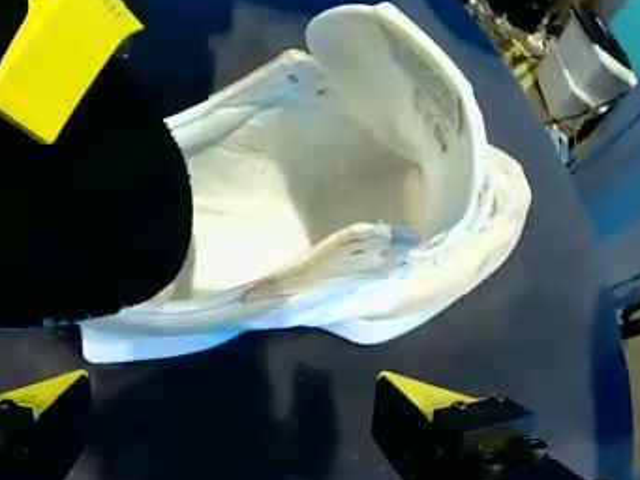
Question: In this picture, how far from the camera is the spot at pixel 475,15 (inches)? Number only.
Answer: 70.8

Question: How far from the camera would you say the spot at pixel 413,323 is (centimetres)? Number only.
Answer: 22.7

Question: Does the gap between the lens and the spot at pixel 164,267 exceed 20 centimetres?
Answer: no

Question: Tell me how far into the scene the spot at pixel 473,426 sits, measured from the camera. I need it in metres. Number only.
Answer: 0.070

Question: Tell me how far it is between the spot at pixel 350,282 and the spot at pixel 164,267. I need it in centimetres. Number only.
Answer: 6.6

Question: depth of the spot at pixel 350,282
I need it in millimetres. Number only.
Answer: 143

